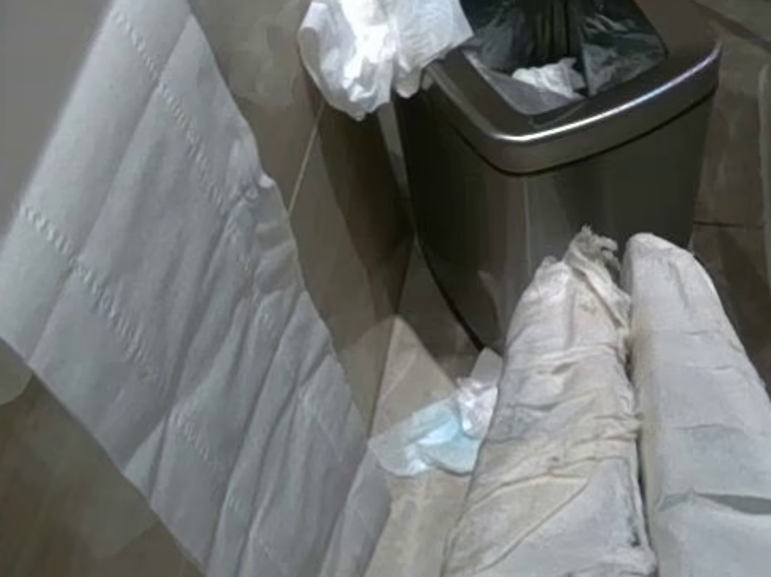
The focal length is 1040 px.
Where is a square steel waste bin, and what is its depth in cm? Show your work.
Location: (525, 175)
Endpoints: (401, 139), (717, 80)
Apparent size = √((717 − 401)² + (139 − 80)²) = 321 px
True size ≈ 21.6 cm
Depth = focal length × true size / apparent size = 1040 × 21.6 / 321 = 70.0 cm
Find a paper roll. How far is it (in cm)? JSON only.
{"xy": [2, 159], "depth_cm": 18.6}
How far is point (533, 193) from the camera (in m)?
0.653
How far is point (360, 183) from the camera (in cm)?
75.6
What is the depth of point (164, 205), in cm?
23.2
